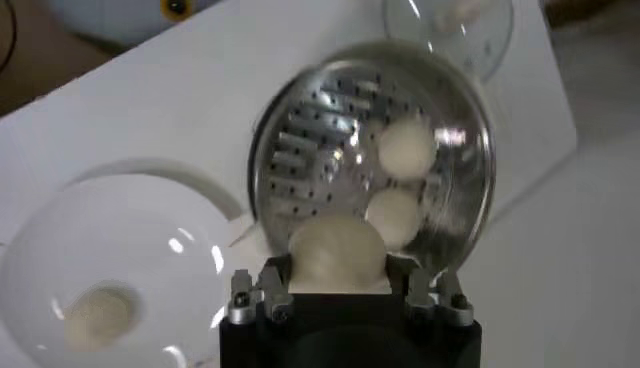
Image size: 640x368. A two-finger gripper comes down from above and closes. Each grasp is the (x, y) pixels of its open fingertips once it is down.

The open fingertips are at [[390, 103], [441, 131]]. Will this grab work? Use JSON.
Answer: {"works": false, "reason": "slips"}

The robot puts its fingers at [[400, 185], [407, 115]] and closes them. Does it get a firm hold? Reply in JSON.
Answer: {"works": true}

